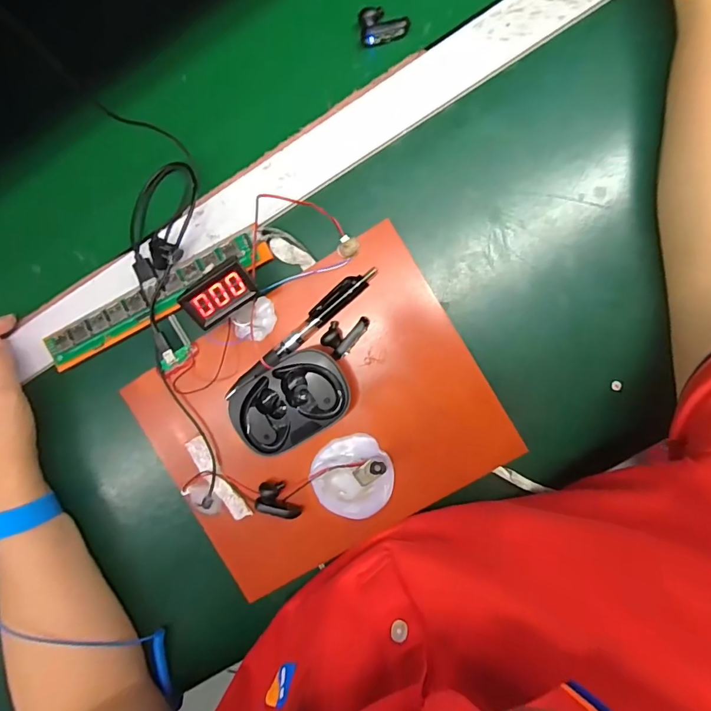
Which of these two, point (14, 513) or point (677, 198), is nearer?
point (677, 198)

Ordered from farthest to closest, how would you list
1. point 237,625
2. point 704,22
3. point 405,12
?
point 237,625, point 405,12, point 704,22

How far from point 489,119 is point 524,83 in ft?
0.107

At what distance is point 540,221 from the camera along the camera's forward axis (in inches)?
13.39

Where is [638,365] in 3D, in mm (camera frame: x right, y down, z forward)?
(208, 8, 335)

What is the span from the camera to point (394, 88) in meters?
0.344

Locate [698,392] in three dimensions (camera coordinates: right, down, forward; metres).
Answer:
(0.192, 0.021, 0.254)

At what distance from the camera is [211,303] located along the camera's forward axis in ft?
1.004

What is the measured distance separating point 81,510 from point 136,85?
0.351m

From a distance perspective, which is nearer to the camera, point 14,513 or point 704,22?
point 704,22

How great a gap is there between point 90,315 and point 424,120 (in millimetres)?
299

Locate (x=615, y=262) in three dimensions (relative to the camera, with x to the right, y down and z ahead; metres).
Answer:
(0.190, -0.068, 0.333)

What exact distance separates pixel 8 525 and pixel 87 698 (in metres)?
0.142

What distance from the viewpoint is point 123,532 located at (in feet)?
1.265

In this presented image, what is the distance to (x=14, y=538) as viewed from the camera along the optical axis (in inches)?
13.48

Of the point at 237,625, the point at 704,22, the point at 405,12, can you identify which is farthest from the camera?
the point at 237,625

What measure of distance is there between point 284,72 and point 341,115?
0.059 meters

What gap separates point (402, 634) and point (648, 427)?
0.734 ft

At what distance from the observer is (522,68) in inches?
12.88

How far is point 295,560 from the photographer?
0.357 meters

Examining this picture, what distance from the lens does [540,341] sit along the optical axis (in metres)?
0.352

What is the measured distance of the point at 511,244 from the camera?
1.129 feet
